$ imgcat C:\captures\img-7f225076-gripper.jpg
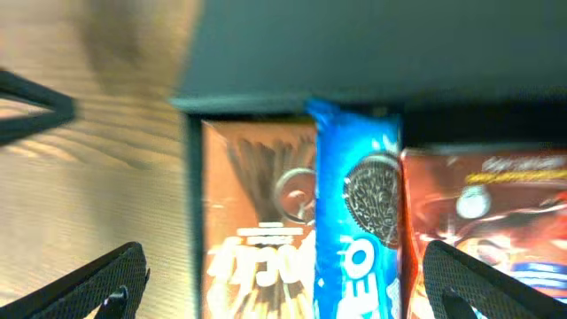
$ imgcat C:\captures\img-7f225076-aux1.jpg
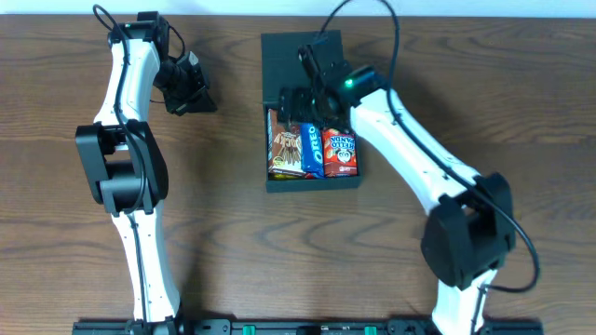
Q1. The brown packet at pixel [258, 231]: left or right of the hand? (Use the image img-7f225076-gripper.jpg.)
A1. left

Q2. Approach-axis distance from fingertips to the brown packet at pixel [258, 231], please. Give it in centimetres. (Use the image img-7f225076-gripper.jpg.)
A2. 6.4

